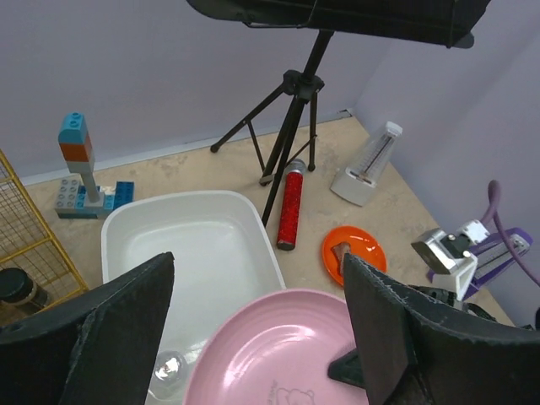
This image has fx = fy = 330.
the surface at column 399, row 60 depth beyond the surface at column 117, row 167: 16 centimetres
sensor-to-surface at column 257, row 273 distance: 64 centimetres
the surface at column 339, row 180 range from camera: 79 centimetres
